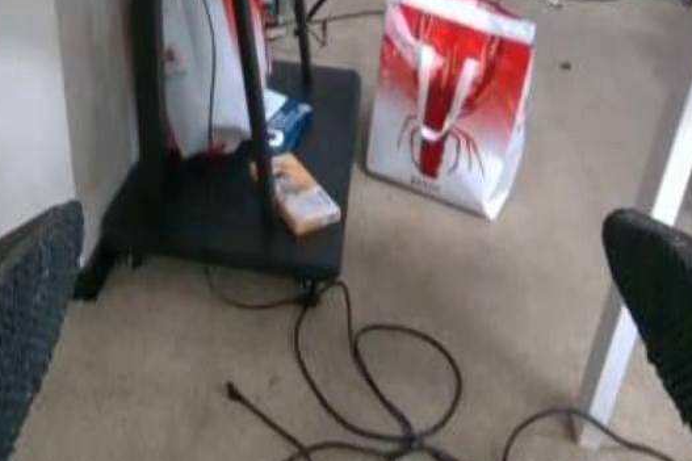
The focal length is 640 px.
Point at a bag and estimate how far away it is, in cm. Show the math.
Position in the image: (453, 83)
Endpoints: (377, 92), (523, 112)
Span in the image = sqrt((523 - 377)**2 + (112 - 92)**2) = 147 px
True span ~ 29.3 cm
Depth = focal length * true span / span in the image = 640 * 29.3 / 147 = 127.6 cm
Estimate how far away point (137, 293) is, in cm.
109.2
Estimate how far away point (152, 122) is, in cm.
107.4
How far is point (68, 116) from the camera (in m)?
0.957
